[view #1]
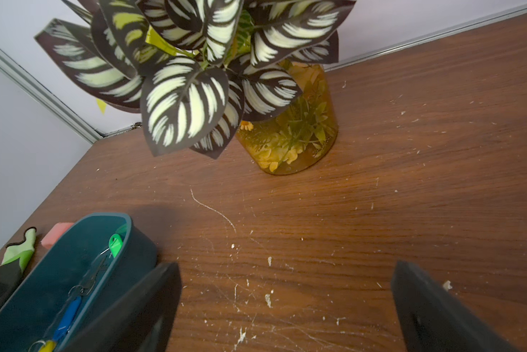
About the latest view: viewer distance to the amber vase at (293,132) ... 30.9 cm.
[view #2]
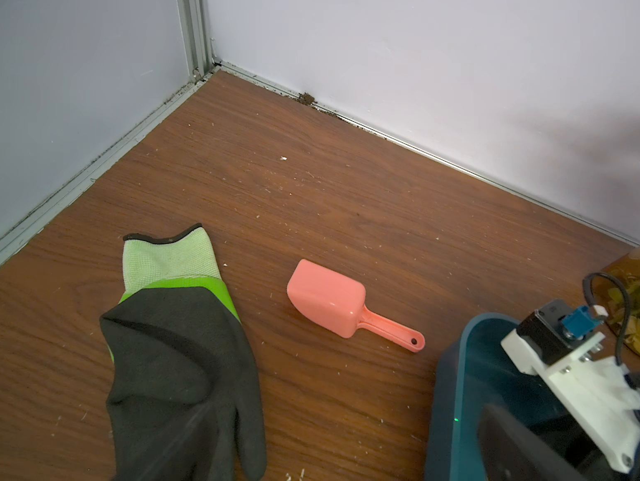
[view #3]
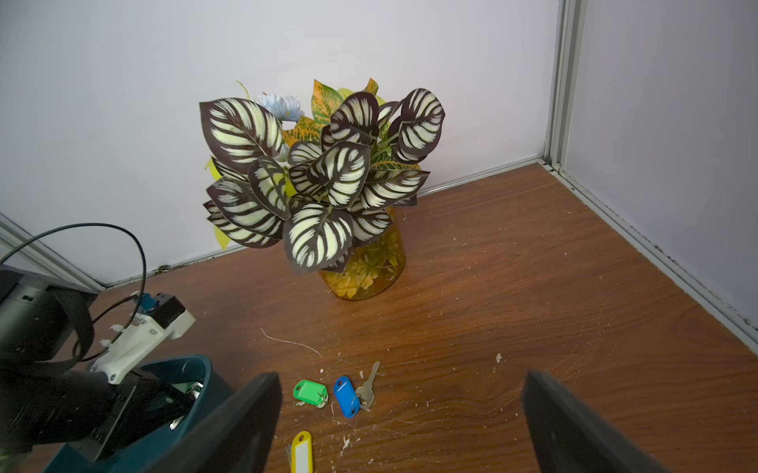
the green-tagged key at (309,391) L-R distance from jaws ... Left by 10.6 cm.
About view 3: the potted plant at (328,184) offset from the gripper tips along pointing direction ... 16.1 cm.
